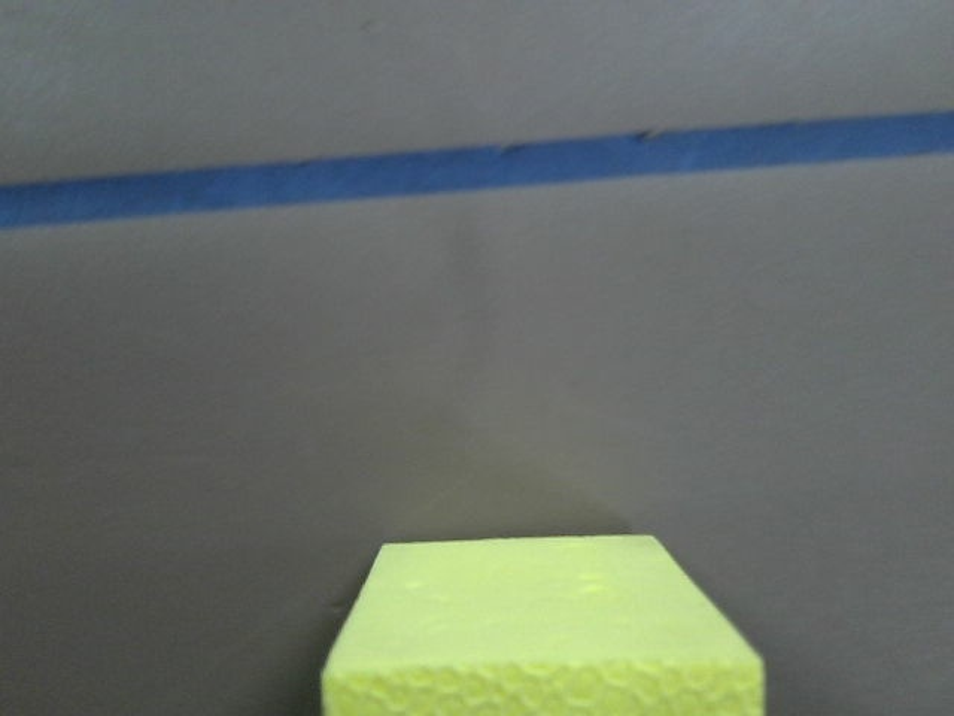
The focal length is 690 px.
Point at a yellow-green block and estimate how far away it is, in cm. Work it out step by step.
Position in the image: (538, 625)
Opposite edges: (345, 625), (731, 625)
Size in the image = 731 - 345 = 386 px
Physical size: about 6.6 cm
Distance from the camera = focal length * physical size / size in the image = 690 * 6.6 / 386 = 11.8 cm
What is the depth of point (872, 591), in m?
0.177
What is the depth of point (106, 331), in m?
0.172
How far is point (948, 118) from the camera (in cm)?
17.6
